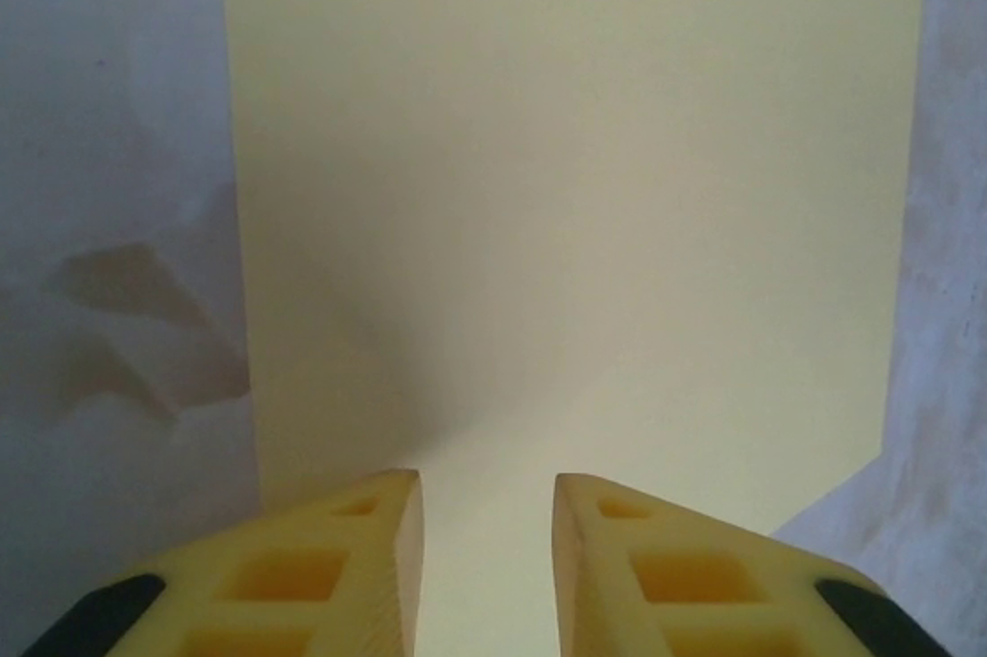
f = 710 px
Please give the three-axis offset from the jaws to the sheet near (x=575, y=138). right: 0.014 m, then up: 0.038 m, then forward: 0.042 m
